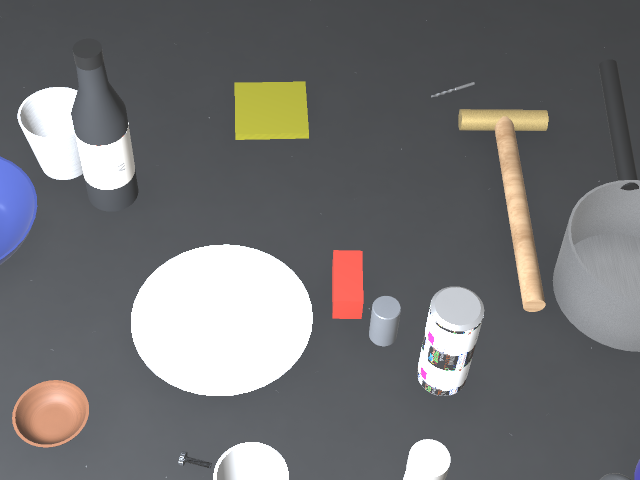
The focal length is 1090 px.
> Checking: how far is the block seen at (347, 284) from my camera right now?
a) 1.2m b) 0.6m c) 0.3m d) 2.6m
a) 1.2m
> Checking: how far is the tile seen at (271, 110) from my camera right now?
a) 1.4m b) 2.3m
a) 1.4m
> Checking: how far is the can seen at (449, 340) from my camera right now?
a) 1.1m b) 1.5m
a) 1.1m
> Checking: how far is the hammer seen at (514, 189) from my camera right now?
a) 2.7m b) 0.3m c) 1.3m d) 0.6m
c) 1.3m
